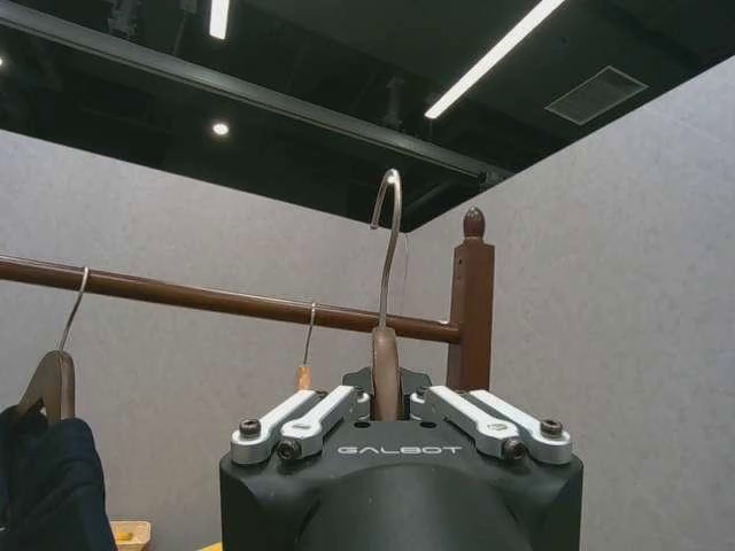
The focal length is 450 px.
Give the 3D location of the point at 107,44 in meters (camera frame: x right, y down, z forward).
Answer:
(-1.907, -1.760, 3.338)

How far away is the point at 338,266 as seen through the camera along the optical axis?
2390mm

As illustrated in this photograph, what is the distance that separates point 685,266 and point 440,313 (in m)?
1.087

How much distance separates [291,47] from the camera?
12.984 ft

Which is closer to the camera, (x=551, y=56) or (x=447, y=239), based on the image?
(x=447, y=239)

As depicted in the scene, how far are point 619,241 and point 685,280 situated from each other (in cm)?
22.4

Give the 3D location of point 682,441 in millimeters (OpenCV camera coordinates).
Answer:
(710, 361, 988)

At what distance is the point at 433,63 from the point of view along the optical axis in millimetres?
3479

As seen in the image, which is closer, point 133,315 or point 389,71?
point 133,315

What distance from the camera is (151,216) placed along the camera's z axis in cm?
211.5

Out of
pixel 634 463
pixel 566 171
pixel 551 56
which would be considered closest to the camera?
pixel 634 463

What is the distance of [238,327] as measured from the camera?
215.8 centimetres

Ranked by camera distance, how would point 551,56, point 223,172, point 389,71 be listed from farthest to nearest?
1. point 223,172
2. point 389,71
3. point 551,56

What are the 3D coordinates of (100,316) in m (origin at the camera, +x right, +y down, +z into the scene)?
(-1.147, 0.164, 1.958)

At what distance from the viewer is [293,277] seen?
2300 millimetres

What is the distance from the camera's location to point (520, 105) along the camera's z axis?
3754mm

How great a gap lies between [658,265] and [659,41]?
273.2 cm

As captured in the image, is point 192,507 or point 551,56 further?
point 551,56

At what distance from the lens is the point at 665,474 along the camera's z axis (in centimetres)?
100.7

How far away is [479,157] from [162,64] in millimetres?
2974

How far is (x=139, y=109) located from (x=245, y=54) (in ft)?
5.536

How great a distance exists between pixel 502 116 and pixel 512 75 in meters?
0.671

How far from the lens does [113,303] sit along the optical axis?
6.497 feet
